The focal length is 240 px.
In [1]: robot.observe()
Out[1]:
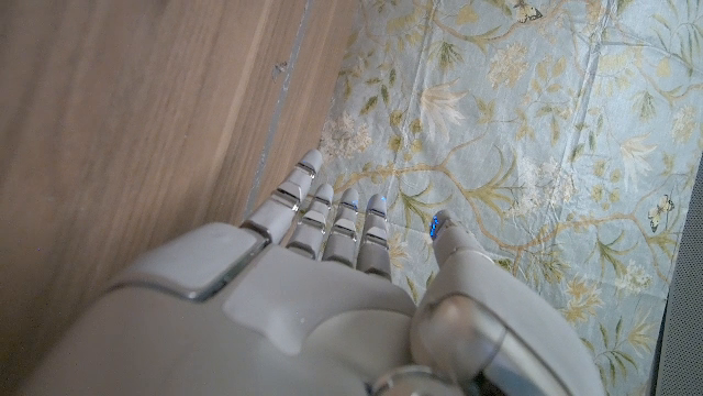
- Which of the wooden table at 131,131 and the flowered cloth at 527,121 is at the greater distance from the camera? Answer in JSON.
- {"result": "flowered cloth"}
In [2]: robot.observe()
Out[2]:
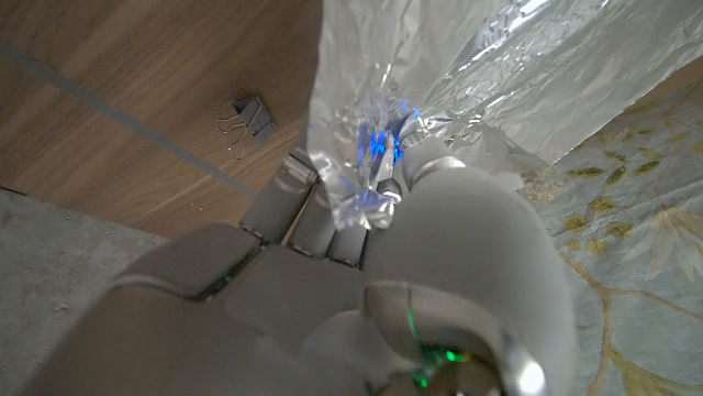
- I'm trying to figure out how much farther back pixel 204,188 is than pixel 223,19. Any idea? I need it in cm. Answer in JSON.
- {"result_cm": 17.9}
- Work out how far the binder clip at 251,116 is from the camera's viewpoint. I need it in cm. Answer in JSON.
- {"result_cm": 30.7}
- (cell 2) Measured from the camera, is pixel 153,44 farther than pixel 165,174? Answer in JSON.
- {"result": false}
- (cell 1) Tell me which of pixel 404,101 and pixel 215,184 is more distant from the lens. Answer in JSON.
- {"result": "pixel 404,101"}
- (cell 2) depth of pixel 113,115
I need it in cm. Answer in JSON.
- {"result_cm": 28.4}
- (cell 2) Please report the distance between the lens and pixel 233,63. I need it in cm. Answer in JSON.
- {"result_cm": 26.4}
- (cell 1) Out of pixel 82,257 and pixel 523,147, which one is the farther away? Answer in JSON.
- {"result": "pixel 523,147"}
